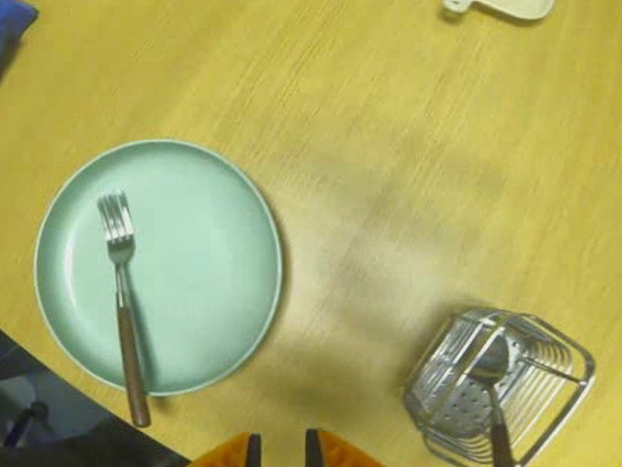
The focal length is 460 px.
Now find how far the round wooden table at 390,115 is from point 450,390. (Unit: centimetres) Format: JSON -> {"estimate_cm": 23.7}
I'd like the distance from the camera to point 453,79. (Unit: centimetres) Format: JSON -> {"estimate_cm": 35.0}
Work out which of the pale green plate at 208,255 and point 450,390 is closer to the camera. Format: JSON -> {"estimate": "point 450,390"}
